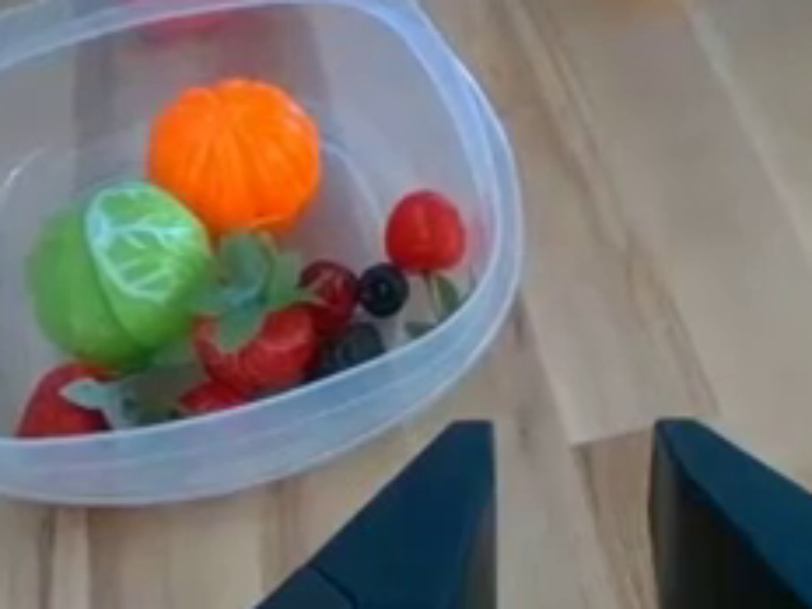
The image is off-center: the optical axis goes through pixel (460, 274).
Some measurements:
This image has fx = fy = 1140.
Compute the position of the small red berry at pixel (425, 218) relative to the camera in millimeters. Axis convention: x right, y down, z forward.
(-16, -17, 333)
